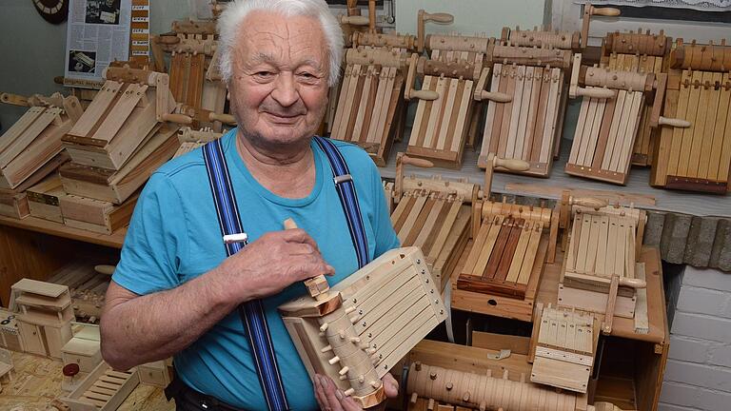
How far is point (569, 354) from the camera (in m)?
2.578
